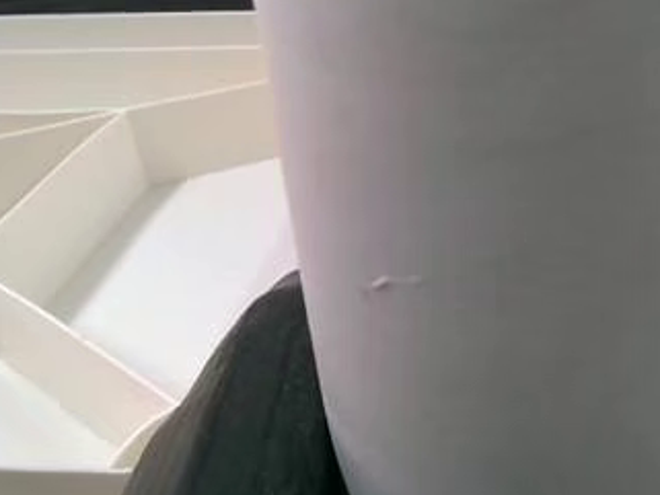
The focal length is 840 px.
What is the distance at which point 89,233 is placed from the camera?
0.286m

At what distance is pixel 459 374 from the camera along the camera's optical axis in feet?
0.177

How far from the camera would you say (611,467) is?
5.4 cm

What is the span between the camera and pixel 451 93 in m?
0.050

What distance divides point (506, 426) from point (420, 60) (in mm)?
24

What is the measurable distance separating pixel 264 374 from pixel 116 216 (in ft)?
0.798

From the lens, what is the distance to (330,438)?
0.213 feet

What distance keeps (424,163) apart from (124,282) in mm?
231

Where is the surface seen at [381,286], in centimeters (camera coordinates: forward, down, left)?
(5.5, 0.3, -0.3)

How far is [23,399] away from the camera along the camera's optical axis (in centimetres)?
22.2

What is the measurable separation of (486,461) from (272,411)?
17 millimetres

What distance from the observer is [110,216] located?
297mm

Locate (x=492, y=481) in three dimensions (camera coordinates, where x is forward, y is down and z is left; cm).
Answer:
(5.6, 1.6, -1.1)

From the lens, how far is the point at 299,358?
6.9 centimetres

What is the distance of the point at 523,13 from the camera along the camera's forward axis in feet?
0.156

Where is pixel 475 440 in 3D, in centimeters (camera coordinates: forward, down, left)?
(5.5, 1.3, -1.0)

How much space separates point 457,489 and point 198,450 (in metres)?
0.019
